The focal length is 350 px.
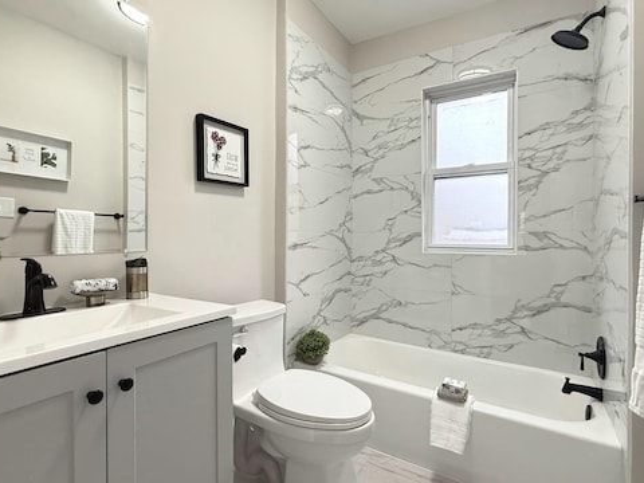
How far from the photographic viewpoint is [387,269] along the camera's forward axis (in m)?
2.74

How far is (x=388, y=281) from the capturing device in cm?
274

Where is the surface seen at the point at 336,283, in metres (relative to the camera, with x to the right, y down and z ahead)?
(0.11, 0.33, 2.69)

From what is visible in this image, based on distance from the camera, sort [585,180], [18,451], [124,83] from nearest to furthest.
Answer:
1. [18,451]
2. [124,83]
3. [585,180]

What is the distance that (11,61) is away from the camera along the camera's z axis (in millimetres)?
1120

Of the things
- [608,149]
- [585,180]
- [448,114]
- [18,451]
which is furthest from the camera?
[448,114]

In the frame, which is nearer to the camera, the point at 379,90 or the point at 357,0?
the point at 357,0

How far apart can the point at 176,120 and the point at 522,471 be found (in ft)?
7.39

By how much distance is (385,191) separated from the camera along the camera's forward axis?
2.74 metres

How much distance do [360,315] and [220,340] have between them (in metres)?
1.83

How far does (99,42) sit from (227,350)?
50.3 inches

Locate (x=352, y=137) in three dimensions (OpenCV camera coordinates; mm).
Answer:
(254, -863, 2873)

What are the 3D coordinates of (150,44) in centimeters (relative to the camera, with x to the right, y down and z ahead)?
(-73, -85, 150)

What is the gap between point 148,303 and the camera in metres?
1.31

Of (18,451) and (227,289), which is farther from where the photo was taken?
(227,289)

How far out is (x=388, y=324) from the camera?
2.74 metres

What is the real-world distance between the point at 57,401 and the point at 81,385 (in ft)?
0.17

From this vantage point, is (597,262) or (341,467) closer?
(341,467)

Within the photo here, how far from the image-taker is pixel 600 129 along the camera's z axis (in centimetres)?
189

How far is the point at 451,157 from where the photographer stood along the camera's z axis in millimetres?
2595

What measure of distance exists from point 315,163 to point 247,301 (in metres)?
1.08

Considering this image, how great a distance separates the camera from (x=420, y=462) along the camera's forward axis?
1831mm

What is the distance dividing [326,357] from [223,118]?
164 cm
